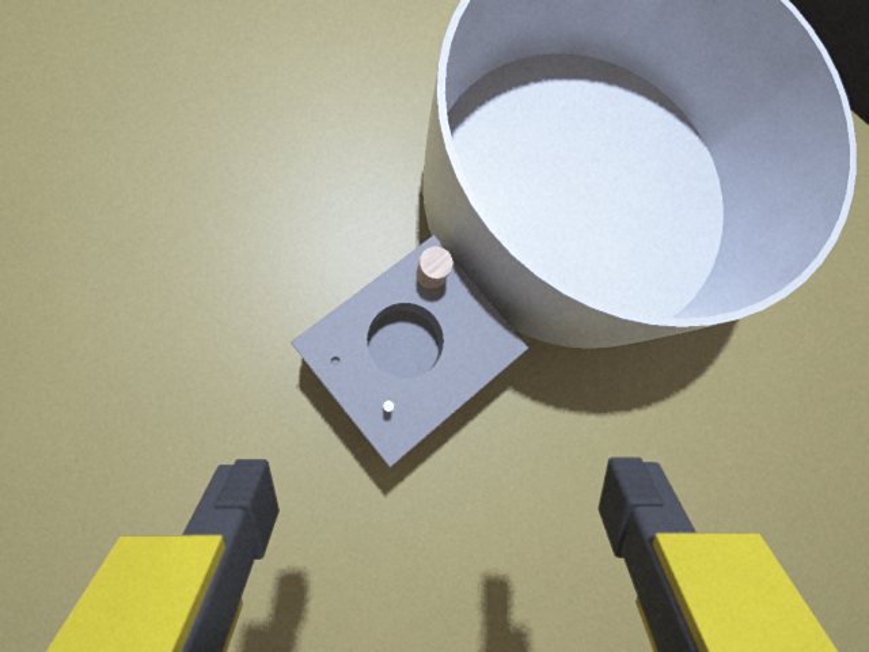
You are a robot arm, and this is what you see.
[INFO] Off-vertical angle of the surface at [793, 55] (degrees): 1
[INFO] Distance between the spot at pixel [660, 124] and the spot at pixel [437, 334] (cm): 23.4
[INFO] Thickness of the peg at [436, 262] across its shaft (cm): 1.7
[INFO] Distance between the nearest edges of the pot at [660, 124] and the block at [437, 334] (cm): 0.6
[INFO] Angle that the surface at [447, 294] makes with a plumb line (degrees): 89
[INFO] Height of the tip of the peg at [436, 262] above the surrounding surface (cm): 2.0
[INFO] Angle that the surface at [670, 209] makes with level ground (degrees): 0
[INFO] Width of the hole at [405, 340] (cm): 4.1
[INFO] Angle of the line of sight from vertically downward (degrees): 13
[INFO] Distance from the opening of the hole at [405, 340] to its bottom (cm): 1.9
